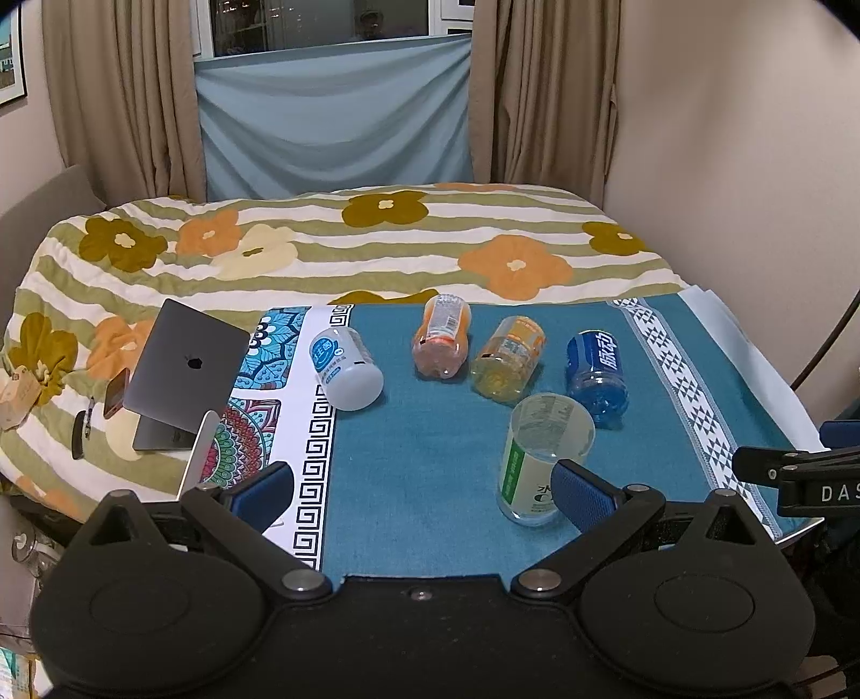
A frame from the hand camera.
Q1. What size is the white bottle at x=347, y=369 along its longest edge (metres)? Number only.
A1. 0.090

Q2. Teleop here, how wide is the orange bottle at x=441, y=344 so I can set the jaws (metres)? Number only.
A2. 0.055

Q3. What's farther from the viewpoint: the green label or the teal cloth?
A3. teal cloth

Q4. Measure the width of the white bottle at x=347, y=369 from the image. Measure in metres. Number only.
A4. 0.056

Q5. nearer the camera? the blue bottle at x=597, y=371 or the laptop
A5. blue bottle

